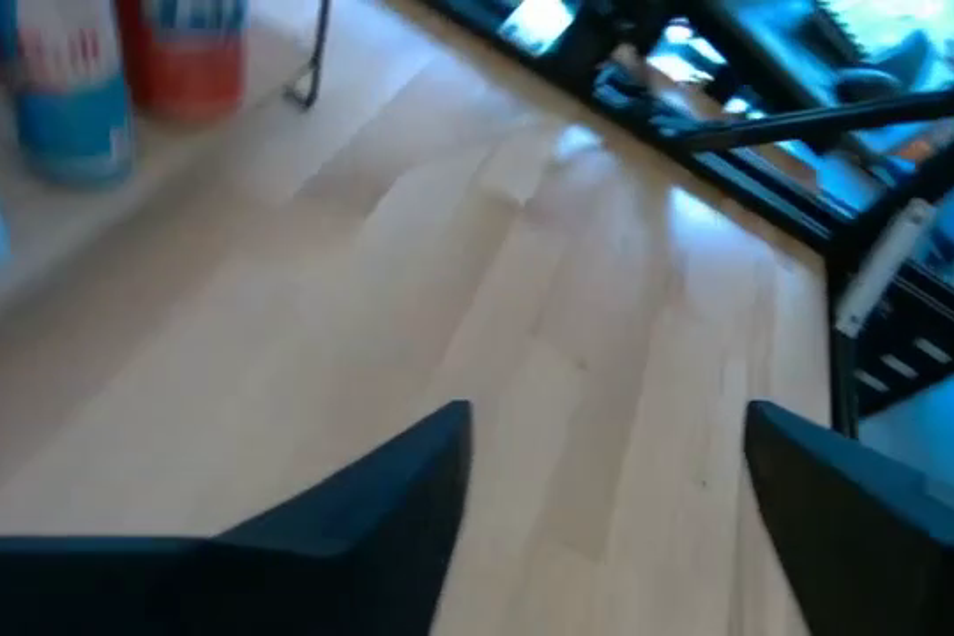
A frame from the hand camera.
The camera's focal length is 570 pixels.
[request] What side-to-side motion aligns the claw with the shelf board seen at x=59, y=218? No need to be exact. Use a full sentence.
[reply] The lateral shift required before the jaws line up with the shelf board seen at x=59, y=218 is 247mm left.
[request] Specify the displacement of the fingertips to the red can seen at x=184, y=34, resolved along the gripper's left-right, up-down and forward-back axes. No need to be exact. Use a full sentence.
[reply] Seen from the gripper's frame, the fingertips reach the red can seen at x=184, y=34 by moving 192mm left, 94mm up and 213mm forward.
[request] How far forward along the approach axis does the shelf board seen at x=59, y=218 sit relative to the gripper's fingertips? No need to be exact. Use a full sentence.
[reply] Depth-wise, along the approach, the shelf board seen at x=59, y=218 lies in front of the fingers by 174mm.
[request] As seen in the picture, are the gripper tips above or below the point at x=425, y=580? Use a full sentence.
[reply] In the picture, the gripper tips are above the point at x=425, y=580.
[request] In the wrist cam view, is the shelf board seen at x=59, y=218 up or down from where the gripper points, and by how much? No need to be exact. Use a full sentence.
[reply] To line the gripper up with the shelf board seen at x=59, y=218 in its own frame, it must move 10mm up.
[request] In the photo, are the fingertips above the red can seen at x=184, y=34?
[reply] No.
